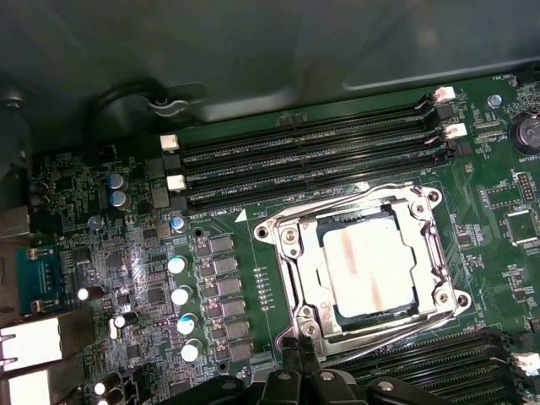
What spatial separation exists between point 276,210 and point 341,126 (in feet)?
0.189

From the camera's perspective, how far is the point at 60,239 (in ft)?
0.543

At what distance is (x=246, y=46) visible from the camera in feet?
0.430

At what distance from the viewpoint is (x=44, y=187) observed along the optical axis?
16.8 cm

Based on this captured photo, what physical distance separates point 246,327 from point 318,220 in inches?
2.49

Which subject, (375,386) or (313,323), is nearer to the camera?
(375,386)

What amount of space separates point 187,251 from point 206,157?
0.050 metres

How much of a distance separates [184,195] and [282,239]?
0.053m

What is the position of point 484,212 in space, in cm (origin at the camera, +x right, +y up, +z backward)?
(11.8, -0.3, -18.0)

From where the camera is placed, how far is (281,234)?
167 mm

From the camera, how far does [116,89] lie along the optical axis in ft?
0.437

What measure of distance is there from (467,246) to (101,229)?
0.190 metres

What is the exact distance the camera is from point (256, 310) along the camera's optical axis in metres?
0.166

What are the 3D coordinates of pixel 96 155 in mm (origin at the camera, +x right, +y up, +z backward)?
(-85, 25, -164)

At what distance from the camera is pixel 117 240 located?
0.168 m

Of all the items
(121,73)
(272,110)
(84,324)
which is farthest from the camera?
(272,110)

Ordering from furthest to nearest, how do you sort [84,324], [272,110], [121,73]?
1. [272,110]
2. [84,324]
3. [121,73]

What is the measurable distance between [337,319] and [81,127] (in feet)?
0.512

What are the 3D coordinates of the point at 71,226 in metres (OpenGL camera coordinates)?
(-0.100, -0.010, -0.167)

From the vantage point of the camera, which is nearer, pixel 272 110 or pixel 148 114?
pixel 148 114

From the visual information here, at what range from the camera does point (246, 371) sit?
161 mm

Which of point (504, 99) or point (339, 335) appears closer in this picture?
point (339, 335)

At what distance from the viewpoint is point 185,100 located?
161 millimetres
